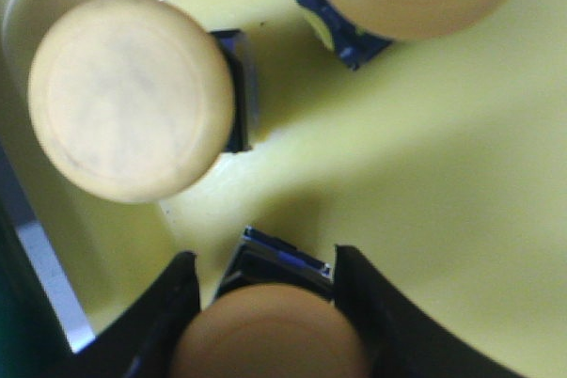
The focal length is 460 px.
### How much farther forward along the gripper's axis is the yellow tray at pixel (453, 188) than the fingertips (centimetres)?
4.7 centimetres

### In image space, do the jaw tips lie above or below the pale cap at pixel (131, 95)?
below

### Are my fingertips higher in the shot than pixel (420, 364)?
yes

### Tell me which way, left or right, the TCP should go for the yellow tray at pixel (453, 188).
right

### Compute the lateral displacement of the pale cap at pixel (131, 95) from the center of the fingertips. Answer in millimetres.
left: 27 millimetres

